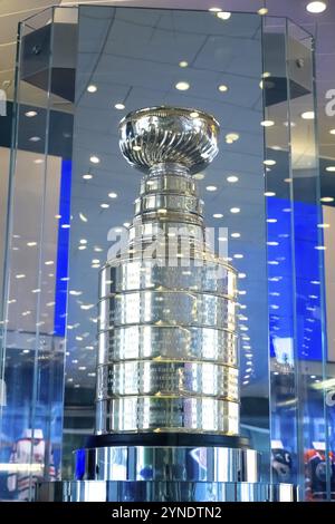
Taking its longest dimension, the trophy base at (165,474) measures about 0.66 m.
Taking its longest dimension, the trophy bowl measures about 0.29 m.
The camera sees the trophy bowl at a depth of 3.48 m.
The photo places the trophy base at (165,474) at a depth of 3.11 m.
